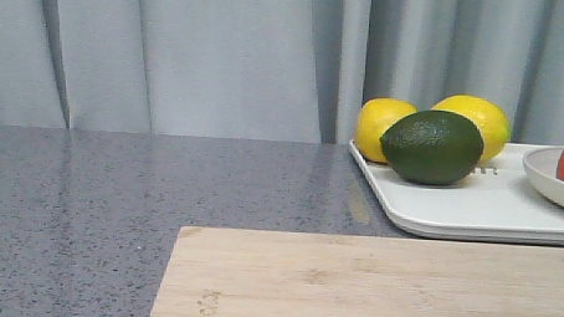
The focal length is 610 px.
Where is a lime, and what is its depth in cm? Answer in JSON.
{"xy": [430, 147], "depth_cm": 51.8}
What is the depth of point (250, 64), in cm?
65.8
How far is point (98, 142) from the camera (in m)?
0.64
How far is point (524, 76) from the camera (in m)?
0.70
